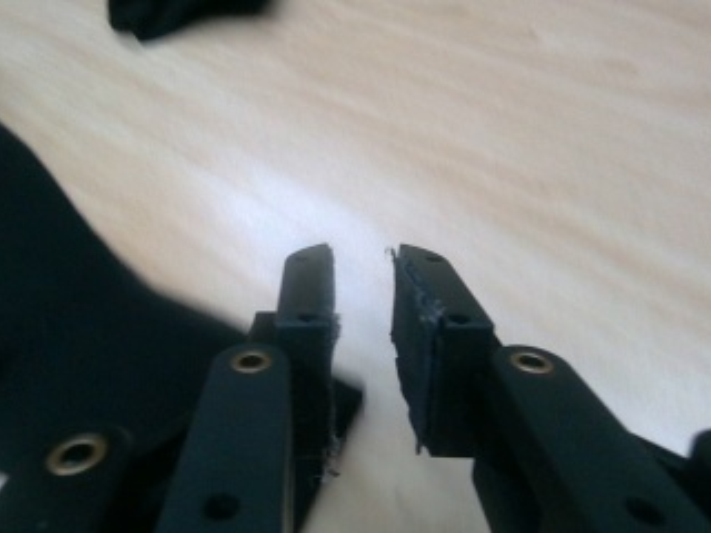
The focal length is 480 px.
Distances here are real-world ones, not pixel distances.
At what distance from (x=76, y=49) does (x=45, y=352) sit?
18.1 centimetres

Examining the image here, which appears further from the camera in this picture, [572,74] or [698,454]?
[572,74]

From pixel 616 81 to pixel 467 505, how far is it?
207mm

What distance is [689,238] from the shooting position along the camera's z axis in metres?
0.19

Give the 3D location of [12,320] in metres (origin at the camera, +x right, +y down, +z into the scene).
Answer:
(-0.122, 0.019, 0.161)

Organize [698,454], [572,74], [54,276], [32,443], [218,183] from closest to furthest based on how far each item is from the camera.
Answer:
[698,454], [32,443], [54,276], [218,183], [572,74]

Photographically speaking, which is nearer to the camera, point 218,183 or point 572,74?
point 218,183

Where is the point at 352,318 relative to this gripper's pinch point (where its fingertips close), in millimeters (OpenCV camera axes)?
(-1, 12, 57)

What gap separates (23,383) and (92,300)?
34mm

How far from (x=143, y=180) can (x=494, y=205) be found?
14.7cm

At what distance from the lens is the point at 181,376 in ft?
0.49

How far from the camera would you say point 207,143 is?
0.700ft

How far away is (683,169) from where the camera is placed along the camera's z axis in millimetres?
210

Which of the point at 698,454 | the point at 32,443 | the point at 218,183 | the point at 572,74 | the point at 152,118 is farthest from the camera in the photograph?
the point at 572,74

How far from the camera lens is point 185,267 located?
17.9cm

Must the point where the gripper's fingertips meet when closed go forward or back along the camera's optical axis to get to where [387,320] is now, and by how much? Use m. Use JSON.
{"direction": "forward", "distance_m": 0.057}

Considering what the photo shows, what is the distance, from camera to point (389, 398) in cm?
15.6

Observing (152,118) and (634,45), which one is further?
(634,45)

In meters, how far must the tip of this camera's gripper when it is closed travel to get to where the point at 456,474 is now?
0.07

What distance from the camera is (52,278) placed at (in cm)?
17.0

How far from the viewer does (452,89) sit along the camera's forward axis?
234mm

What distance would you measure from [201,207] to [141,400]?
0.270 feet

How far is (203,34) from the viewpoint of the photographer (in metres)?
0.26

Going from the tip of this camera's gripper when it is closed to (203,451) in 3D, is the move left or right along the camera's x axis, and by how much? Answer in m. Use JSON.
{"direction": "left", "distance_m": 0.017}

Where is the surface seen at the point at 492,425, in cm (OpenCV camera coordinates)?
(2.0, 2.3, 7.2)

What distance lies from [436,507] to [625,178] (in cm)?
15.2

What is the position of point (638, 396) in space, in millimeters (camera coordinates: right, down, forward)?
(89, 41, 159)
